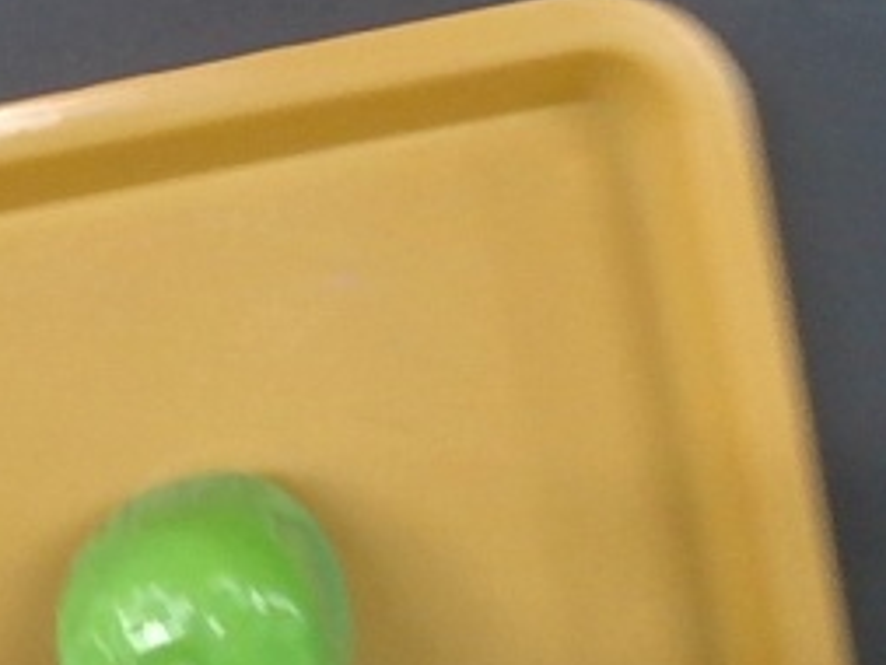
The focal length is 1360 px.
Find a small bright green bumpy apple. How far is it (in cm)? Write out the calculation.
Pixel: (204, 603)
Edge pixels: (62, 660), (347, 624)
Span in pixels = √((347 - 62)² + (660 - 624)²) = 287 px
Physical span ≈ 6.1 cm
Distance from the camera = focal length × physical span / span in pixels = 1360 × 6.1 / 287 = 28.9 cm
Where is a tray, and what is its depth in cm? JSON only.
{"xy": [439, 278], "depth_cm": 34.2}
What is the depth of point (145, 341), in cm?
34.5
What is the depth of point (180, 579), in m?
0.276
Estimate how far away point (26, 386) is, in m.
0.346
